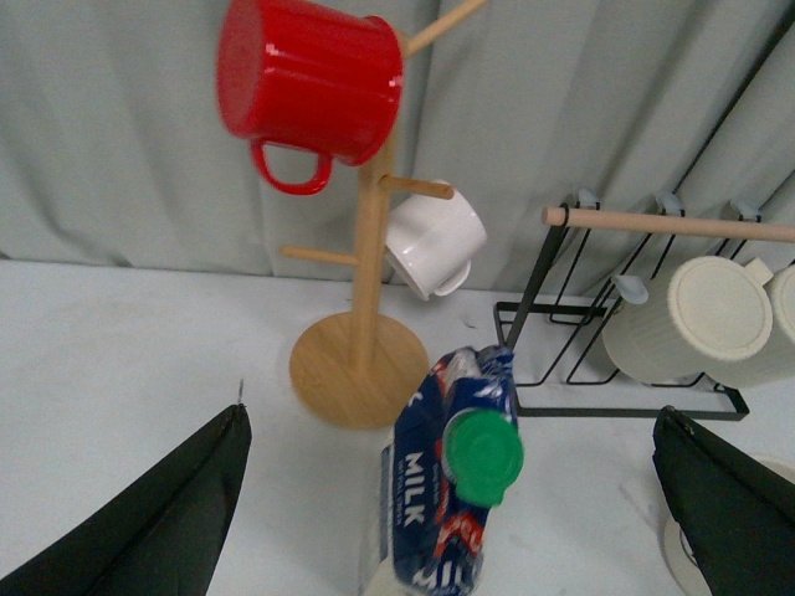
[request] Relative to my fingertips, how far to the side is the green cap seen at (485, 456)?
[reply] 2.3 cm right
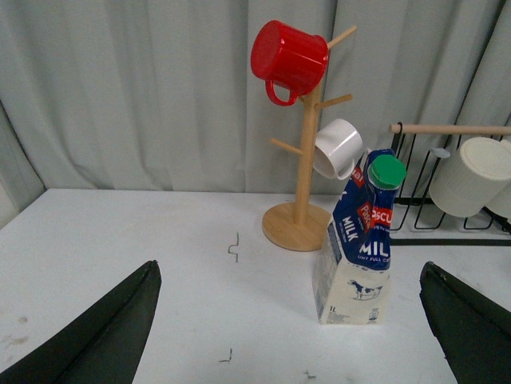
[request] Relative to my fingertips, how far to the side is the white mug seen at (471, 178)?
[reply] 27.7 cm right
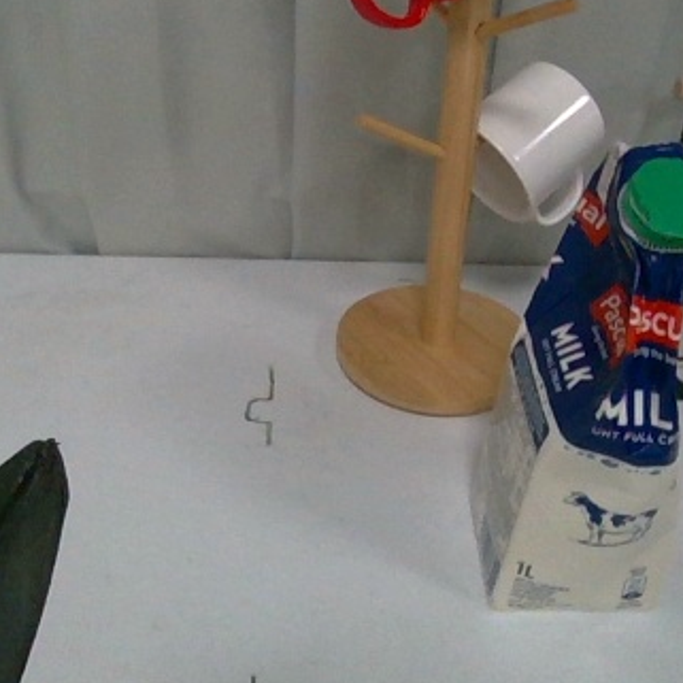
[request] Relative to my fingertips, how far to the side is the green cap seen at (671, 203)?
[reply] 10.9 cm right
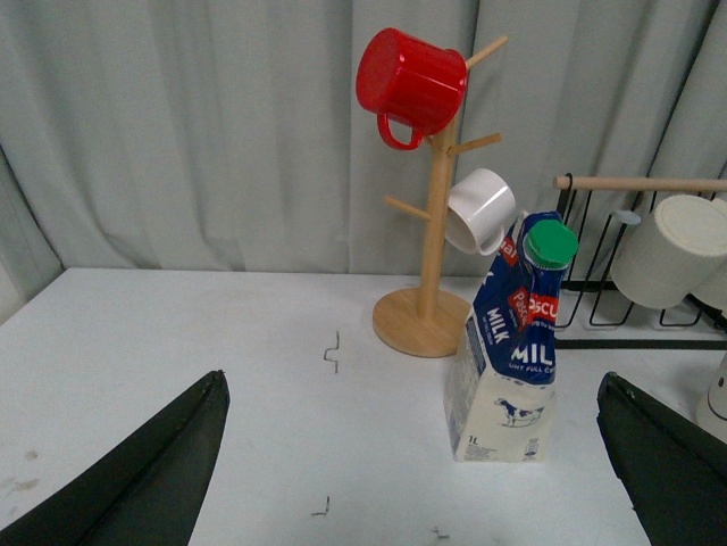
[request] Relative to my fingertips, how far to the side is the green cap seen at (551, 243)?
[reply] 10.9 cm right
